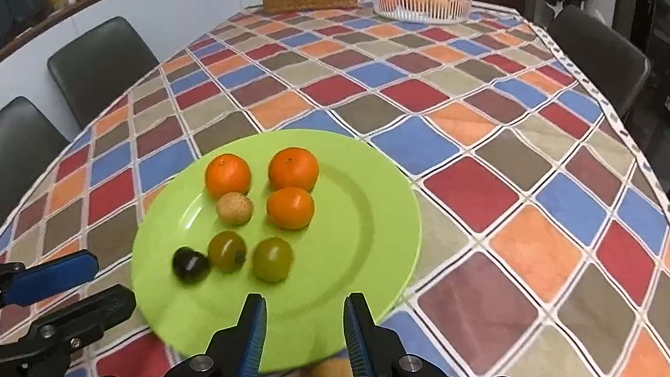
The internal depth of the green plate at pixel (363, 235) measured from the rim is 1.5 centimetres.
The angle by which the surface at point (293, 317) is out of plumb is 67°.
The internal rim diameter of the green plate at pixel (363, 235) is 19.1 centimetres.
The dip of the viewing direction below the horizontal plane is 44°.
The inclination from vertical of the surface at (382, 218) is 74°.
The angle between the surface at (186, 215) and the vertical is 69°.
